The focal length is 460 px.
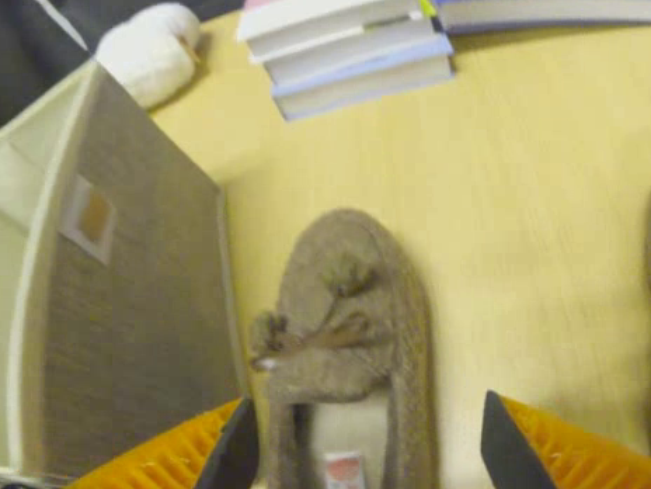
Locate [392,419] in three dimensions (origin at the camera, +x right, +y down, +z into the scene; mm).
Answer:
(27, 86, 182)

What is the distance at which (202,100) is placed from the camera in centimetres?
47.9

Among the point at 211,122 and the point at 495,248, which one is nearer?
the point at 495,248

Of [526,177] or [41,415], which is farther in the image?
[526,177]

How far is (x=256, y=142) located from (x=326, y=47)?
114mm

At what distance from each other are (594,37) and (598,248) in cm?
26.4

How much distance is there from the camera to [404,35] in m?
0.338

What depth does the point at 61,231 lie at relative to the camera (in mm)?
173

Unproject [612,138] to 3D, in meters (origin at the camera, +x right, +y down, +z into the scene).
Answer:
(0.203, -0.087, 0.274)

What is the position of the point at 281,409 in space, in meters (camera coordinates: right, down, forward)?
(-0.021, 0.084, 0.194)

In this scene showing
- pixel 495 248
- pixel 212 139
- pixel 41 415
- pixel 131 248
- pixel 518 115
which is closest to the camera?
pixel 41 415

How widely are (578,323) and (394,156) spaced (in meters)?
0.186

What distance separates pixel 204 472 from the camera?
99mm

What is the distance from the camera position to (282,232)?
32.5cm

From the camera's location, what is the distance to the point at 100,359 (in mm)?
167

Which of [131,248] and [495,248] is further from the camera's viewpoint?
[495,248]

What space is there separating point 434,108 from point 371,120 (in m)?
0.052

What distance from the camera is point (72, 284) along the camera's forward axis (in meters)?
0.169

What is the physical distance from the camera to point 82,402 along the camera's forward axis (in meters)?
0.146

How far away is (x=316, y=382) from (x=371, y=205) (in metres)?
0.159

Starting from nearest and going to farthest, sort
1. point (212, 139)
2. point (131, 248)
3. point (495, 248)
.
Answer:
point (131, 248)
point (495, 248)
point (212, 139)

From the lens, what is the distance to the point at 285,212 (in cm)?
33.5

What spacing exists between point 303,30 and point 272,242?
19.5 centimetres
